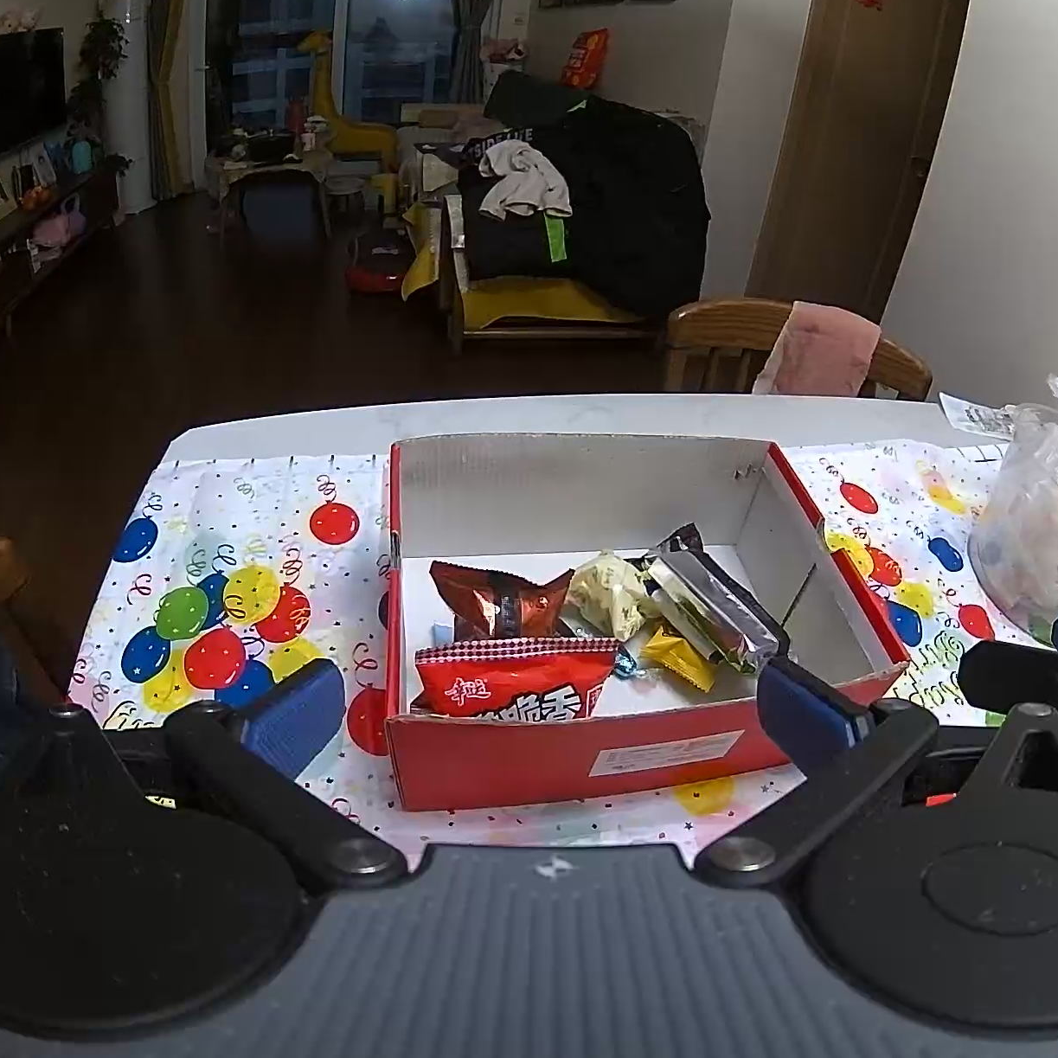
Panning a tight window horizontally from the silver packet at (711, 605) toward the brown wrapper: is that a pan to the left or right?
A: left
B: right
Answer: A: left
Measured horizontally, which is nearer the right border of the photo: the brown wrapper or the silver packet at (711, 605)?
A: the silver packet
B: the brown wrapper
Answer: A: the silver packet
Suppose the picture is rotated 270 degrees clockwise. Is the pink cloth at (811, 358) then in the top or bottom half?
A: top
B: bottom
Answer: A: top
